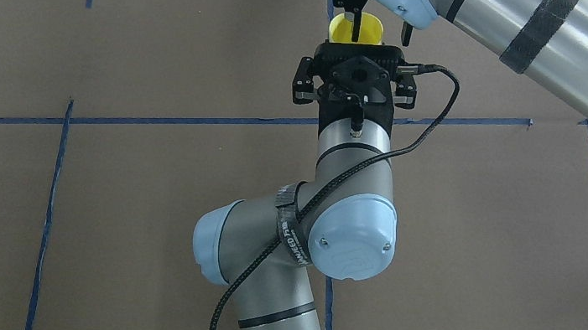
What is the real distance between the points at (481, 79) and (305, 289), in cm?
52.6
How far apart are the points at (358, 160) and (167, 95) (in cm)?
48.6
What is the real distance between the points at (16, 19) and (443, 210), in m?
0.756
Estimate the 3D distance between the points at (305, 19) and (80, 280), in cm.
52.9
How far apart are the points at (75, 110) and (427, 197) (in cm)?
55.2
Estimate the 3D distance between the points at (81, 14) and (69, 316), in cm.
49.8
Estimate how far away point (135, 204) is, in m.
0.852
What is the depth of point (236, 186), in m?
0.861
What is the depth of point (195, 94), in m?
0.915
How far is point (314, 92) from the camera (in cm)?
66.1
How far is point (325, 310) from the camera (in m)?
0.794
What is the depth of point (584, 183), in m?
0.864
